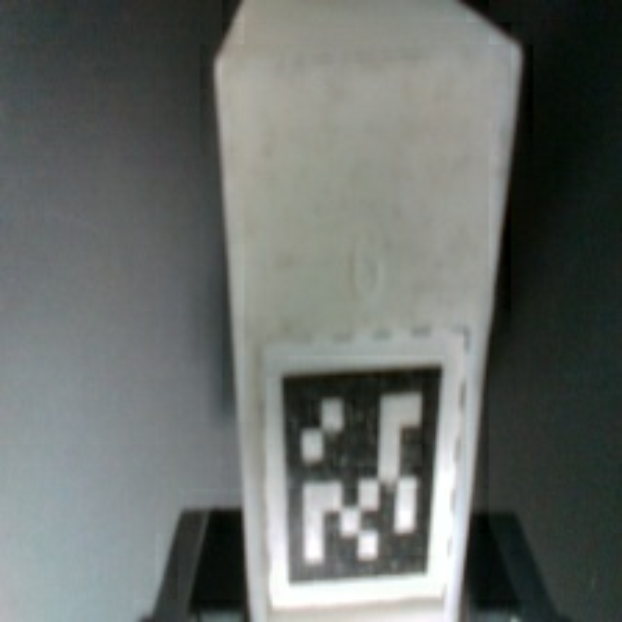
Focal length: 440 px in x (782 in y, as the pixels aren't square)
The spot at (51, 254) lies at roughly 8 cm from the camera.
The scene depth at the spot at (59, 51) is 7 cm.
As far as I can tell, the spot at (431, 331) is 5 cm from the camera.
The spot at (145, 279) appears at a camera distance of 8 cm.
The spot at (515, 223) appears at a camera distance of 8 cm.
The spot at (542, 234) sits 8 cm from the camera.
